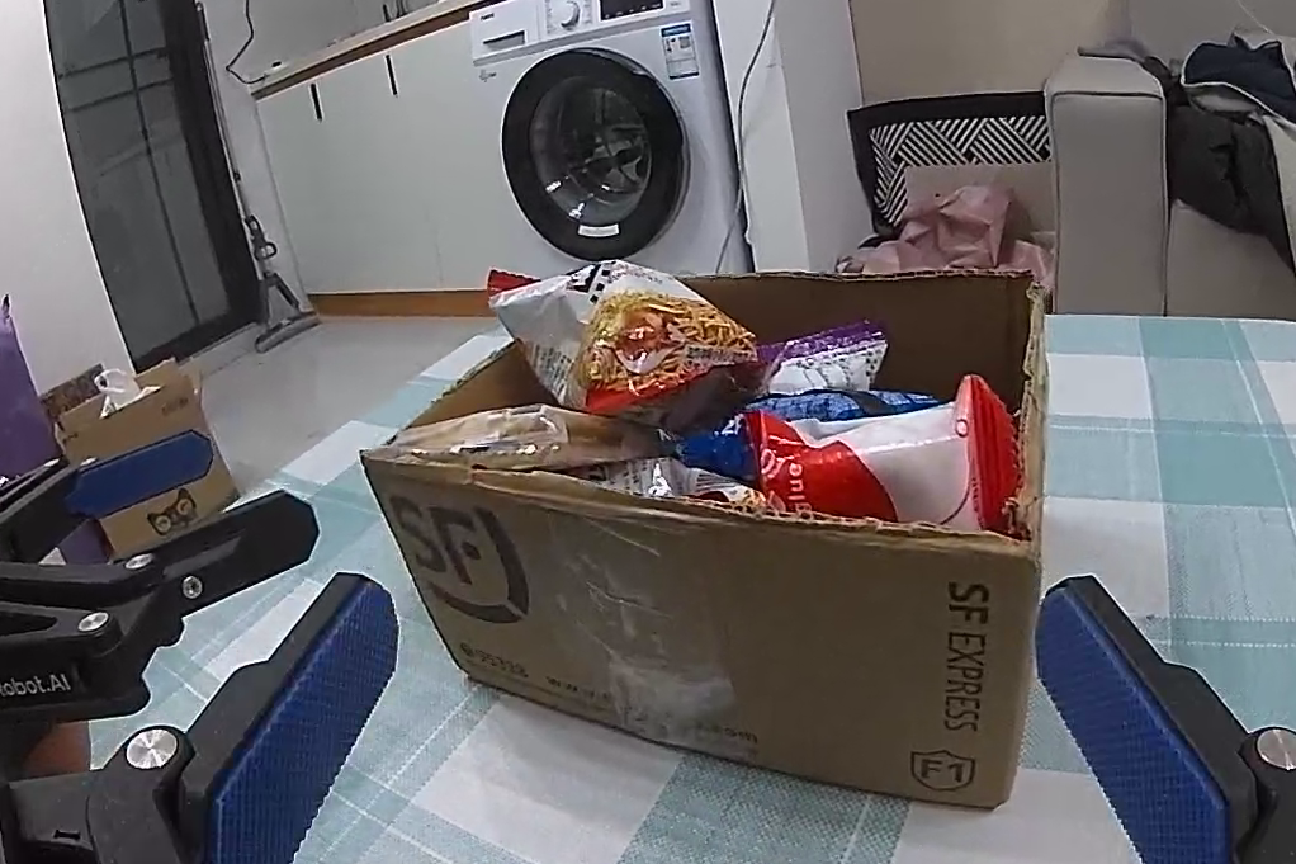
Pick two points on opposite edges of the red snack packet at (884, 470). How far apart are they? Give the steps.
Actual size ≈ 6.0 cm
Opposite edges: (763, 490), (1017, 449)
Apparent size = √((1017 - 763)² + (490 - 449)²) = 257 px
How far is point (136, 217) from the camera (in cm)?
197.4
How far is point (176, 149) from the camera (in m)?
2.063
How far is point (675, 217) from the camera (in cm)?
167.1
